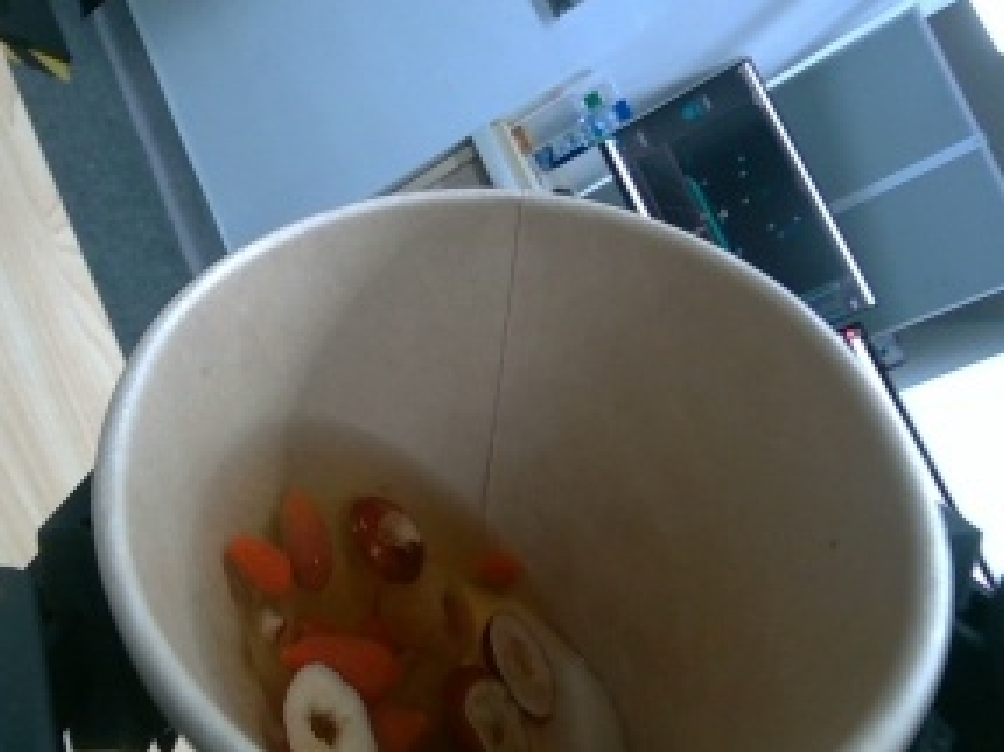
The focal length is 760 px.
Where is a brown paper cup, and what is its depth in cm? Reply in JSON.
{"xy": [495, 355], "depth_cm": 11.2}
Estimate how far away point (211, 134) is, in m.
1.678
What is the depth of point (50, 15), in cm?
158.3
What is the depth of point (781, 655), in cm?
8.0
